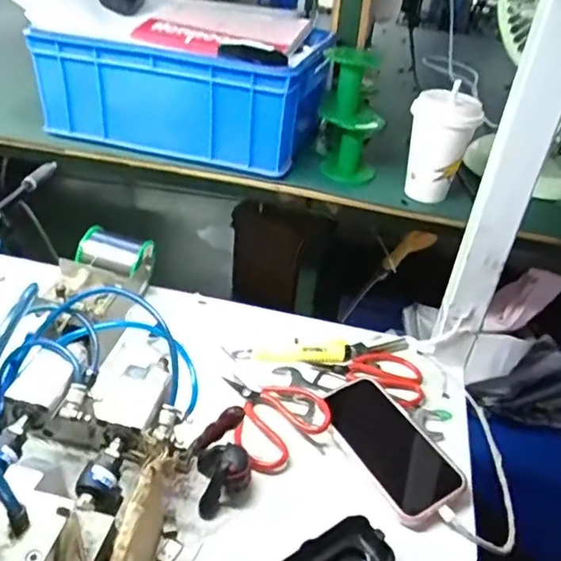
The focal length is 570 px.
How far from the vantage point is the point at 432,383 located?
0.629 m

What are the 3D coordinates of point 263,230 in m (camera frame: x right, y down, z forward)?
(-0.048, -0.141, 1.593)

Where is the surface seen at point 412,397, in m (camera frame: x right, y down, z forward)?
(0.140, 0.124, 0.607)

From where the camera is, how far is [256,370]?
0.623 m

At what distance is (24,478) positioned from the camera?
0.949ft

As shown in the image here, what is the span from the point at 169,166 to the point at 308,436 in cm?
35.6

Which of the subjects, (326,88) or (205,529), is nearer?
(205,529)

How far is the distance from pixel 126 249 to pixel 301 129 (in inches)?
10.68

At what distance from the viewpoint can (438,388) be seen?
626mm

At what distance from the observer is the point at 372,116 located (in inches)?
27.36

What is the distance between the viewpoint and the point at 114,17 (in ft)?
2.491

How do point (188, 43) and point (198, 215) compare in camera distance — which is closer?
point (188, 43)

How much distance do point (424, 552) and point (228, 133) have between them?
0.486 metres

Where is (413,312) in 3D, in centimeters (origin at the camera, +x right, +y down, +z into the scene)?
(23.4, 5.7, 100.6)

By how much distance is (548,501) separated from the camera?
3.196 feet

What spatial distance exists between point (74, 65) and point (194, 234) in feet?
4.438

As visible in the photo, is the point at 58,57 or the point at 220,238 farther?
the point at 220,238

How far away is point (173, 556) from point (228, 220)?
161.9 cm

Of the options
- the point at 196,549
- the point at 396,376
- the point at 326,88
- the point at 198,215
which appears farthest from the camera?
the point at 198,215

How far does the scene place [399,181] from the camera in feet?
2.324

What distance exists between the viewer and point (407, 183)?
0.681m

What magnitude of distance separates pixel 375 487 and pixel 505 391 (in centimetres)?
53.7

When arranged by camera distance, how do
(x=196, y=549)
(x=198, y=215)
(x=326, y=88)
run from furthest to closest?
(x=198, y=215)
(x=326, y=88)
(x=196, y=549)
